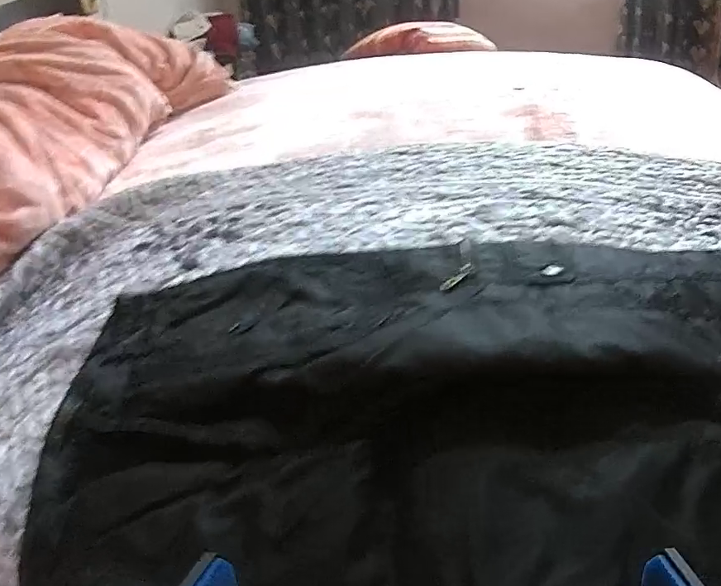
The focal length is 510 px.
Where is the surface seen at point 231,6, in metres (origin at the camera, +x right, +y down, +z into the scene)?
(-0.826, -1.778, 2.688)

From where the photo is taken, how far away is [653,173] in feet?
1.89

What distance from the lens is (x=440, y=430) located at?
0.27 meters

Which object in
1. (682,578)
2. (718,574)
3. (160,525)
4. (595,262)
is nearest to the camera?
(682,578)

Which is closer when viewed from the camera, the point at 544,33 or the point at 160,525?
the point at 160,525

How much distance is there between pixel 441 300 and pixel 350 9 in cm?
285.0

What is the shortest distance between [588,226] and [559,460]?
11.96 inches

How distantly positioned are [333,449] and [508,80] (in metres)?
0.94

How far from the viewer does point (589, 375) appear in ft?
0.89

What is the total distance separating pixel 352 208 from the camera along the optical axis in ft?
1.82

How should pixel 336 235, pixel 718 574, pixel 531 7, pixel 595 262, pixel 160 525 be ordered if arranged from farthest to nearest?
pixel 531 7, pixel 336 235, pixel 595 262, pixel 160 525, pixel 718 574

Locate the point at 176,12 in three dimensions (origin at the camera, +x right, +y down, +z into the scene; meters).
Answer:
(-0.962, -1.464, 2.186)

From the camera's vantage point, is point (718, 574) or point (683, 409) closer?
point (718, 574)

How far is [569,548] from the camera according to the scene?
0.710ft

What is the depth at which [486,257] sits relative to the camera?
0.41m

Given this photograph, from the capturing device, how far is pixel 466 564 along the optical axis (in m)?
0.22

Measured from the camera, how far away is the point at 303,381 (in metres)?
0.29

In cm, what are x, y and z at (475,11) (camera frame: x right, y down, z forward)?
(58.6, -170.6, 263.6)

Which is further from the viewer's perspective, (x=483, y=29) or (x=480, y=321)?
(x=483, y=29)

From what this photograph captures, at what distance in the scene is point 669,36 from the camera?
2433 mm

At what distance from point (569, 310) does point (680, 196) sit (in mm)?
344

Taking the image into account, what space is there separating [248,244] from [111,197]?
0.30 meters

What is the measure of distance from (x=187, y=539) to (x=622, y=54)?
3.30m
